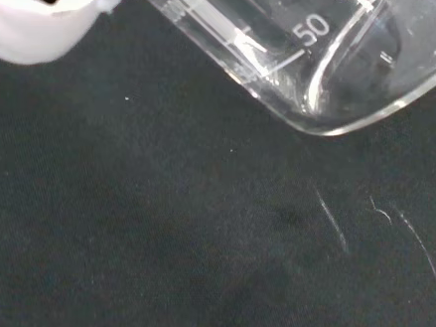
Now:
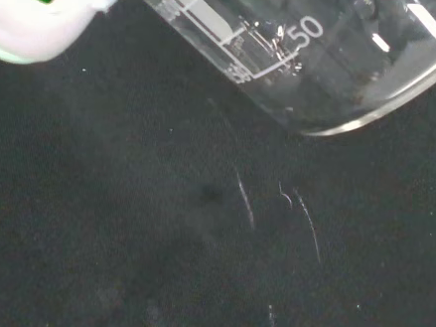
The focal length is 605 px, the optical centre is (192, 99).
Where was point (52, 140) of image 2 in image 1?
[100, 174]
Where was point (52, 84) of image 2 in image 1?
[93, 116]
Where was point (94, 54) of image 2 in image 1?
[135, 80]
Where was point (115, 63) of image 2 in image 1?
[158, 86]
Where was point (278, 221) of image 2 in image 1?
[378, 242]
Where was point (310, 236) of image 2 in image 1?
[422, 256]
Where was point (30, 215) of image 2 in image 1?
[85, 256]
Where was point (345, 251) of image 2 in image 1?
out of view
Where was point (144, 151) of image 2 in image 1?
[203, 176]
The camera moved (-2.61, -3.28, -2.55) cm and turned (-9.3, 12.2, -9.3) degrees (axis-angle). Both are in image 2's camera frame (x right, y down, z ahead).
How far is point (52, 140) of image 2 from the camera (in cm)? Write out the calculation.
Same point in image 1: (100, 174)
Lens distortion: small
With the camera's turn undone = (100, 174) rotated by (9.3, -12.2, 9.3) degrees = (-41, 49)
Parallax in x = -41 - 52 = -93 px
Pixels from centre = -41 - 192 = -233 px
Depth = (focal length * move right - pixels from centre * move ahead) / parallax = (605 * (-2.61) - (-233) * (-2.55)) / (-93) = (-1579.05 - 594.15) / (-93) = -2173.2 / (-93) = 23.4 cm
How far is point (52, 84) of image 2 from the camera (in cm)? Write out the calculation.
Same point in image 1: (93, 116)
Lens distortion: small
With the camera's turn undone = (93, 116) rotated by (9.3, -12.2, 9.3) degrees = (-41, -13)
Parallax in y = -13 - 84 = -97 px
Pixels from centre = -13 - 99 = -112 px
Depth = (focal length * move down - pixels from centre * move ahead) / parallax = (605 * (-3.28) - (-112) * (-2.55)) / (-97) = (-1984.4 - 285.6) / (-97) = -2270 / (-97) = 23.4 cm
